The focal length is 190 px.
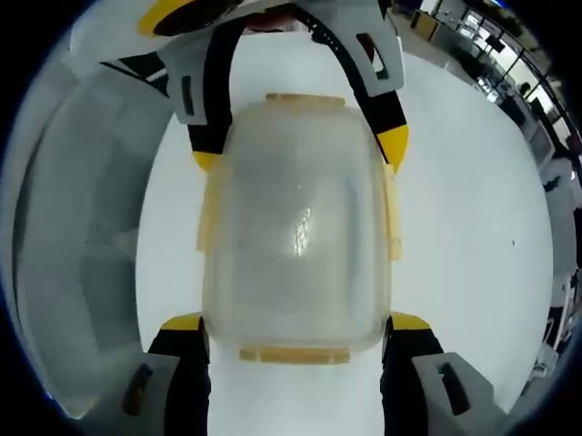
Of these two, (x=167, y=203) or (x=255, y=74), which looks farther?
(x=255, y=74)

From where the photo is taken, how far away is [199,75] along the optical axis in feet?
0.232

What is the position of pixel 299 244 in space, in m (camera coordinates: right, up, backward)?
(0.004, -0.017, -0.147)

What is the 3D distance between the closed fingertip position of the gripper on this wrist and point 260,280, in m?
0.041

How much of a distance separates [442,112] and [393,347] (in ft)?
1.259

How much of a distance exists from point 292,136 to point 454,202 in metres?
0.220

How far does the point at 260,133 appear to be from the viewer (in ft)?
0.505

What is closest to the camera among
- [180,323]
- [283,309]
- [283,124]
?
[180,323]

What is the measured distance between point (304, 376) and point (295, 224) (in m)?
0.149

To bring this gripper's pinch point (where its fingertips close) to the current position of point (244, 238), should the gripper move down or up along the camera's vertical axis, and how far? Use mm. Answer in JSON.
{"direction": "up", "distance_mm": 43}

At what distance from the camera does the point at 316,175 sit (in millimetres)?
158

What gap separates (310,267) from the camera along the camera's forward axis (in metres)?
0.143

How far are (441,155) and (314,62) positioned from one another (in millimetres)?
253

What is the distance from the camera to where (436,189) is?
19.1cm

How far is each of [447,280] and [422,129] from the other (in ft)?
0.694

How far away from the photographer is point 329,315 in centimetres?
13.5

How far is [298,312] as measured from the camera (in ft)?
0.443

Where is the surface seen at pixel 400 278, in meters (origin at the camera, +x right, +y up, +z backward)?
(0.107, -0.056, -0.167)

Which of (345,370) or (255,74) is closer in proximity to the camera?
(345,370)

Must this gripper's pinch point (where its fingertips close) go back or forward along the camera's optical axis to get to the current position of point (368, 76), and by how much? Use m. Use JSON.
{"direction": "back", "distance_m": 0.061}

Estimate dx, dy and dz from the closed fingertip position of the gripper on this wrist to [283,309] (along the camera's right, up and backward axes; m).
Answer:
(-0.020, -0.010, -0.008)

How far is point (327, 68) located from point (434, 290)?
35.1 centimetres

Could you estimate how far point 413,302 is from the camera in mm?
161

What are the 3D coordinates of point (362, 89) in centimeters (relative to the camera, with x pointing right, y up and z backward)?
(3.4, 6.7, -7.5)

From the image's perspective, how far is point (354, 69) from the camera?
2.60 inches

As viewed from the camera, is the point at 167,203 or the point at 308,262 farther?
the point at 167,203

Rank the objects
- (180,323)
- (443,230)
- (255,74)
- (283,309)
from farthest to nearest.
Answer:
(255,74)
(443,230)
(283,309)
(180,323)
